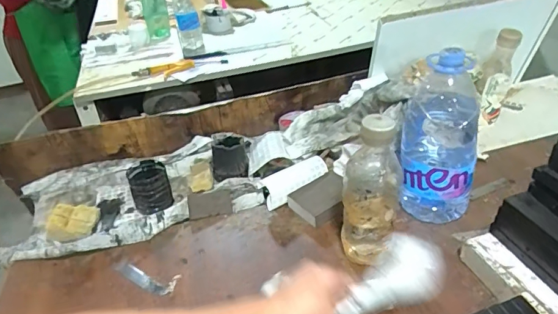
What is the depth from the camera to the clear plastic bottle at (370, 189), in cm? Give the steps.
Opposite edges: (377, 113), (364, 265)
Actual size across the line of sight ≈ 19.2 cm
Apparent size = √((377 − 364)² + (265 − 113)²) = 153 px
Focal length ≈ 440 px
Distance = focal length × actual size / apparent size = 440 × 19.2 / 153 = 55.2 cm
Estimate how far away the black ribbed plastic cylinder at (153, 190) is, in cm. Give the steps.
Opposite edges: (142, 160), (157, 212)
Actual size across the line of sight ≈ 9.2 cm
Apparent size = √((157 − 142)² + (212 − 160)²) = 54 px
Distance = focal length × actual size / apparent size = 440 × 9.2 / 54 = 75.0 cm
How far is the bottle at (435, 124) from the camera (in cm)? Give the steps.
Opposite edges: (444, 48), (435, 223)
Actual size across the line of sight ≈ 24.8 cm
Apparent size = √((444 − 435)² + (223 − 48)²) = 175 px
Distance = focal length × actual size / apparent size = 440 × 24.8 / 175 = 62.4 cm
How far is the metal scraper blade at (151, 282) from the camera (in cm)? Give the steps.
Opposite edges: (115, 269), (176, 284)
Actual size across the line of sight ≈ 8.9 cm
Apparent size = √((176 − 115)² + (284 − 269)²) = 63 px
Distance = focal length × actual size / apparent size = 440 × 8.9 / 63 = 62.2 cm
